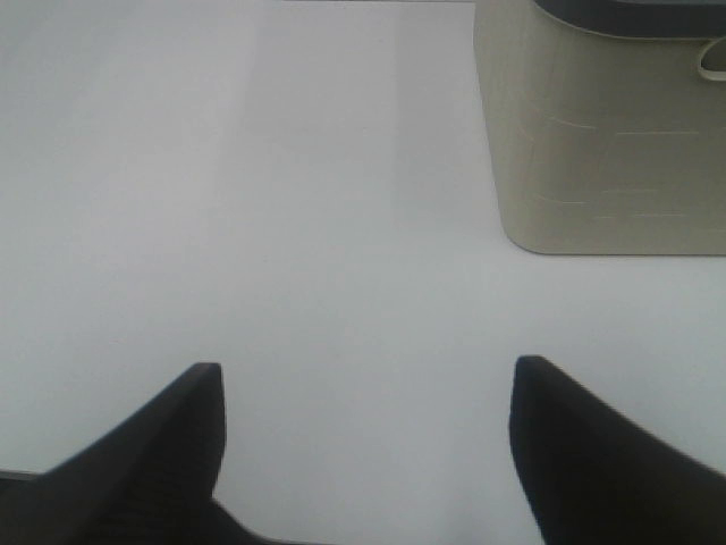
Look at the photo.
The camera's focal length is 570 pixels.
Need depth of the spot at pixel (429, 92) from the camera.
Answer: 0.566 m
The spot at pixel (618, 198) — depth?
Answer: 0.371 m
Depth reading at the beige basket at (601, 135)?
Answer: 0.330 m
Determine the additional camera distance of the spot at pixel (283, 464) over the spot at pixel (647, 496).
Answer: 0.271 m
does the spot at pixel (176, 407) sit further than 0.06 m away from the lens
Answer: yes
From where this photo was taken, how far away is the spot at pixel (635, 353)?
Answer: 0.379 m
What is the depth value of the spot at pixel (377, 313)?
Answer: 0.406 m
